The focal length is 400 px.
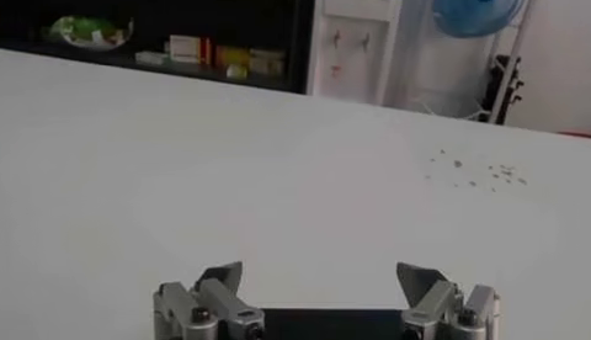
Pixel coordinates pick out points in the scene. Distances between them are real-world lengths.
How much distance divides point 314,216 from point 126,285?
0.161m

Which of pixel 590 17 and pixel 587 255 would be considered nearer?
pixel 587 255

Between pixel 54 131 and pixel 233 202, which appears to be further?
pixel 54 131

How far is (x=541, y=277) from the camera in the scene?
0.311 metres

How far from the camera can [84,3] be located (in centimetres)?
191.8

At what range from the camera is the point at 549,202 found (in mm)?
408

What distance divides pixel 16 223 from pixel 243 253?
18.1 centimetres

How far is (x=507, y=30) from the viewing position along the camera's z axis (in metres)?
1.635

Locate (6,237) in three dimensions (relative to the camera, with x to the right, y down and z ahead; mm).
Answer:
(-217, 50, 303)

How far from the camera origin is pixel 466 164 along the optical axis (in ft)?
1.530

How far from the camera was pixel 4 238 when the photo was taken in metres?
0.301

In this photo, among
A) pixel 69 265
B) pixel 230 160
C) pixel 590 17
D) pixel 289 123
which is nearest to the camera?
pixel 69 265

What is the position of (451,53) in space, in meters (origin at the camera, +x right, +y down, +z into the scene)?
(0.682, -0.509, 1.756)

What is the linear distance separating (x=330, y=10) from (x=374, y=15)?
0.154 m

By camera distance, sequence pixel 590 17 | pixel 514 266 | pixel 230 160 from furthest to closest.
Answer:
pixel 590 17, pixel 230 160, pixel 514 266

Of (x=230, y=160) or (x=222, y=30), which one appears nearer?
(x=230, y=160)

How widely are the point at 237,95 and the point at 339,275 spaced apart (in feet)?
1.230

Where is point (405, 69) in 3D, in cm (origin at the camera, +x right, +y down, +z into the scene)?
(49.7, -45.2, 181.4)

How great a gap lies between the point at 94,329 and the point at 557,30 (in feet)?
6.423

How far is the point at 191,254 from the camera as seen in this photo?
303 millimetres

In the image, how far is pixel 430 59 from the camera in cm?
178.2

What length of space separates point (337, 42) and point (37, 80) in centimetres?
108.8

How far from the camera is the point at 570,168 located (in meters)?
0.483
